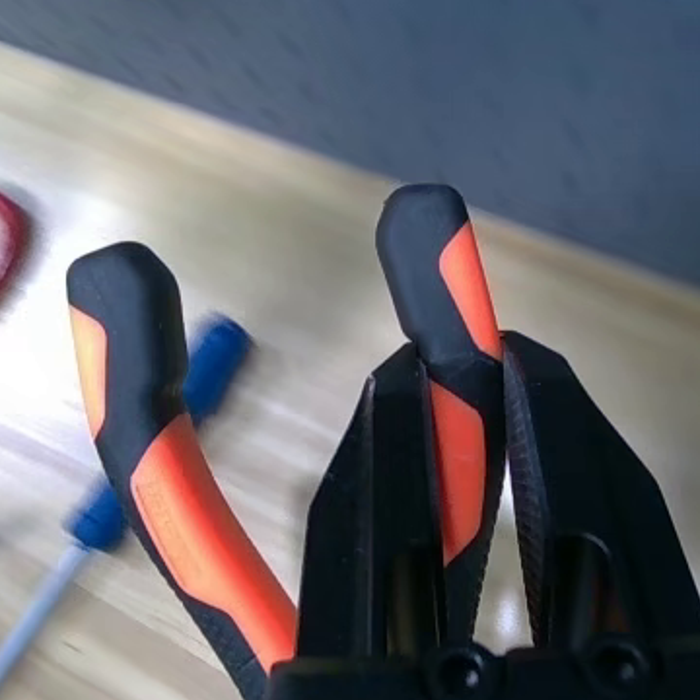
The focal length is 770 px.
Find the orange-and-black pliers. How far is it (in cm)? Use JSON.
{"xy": [368, 689], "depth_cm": 6.3}
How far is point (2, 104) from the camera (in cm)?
32.2
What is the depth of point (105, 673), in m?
0.23
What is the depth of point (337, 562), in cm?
8.5
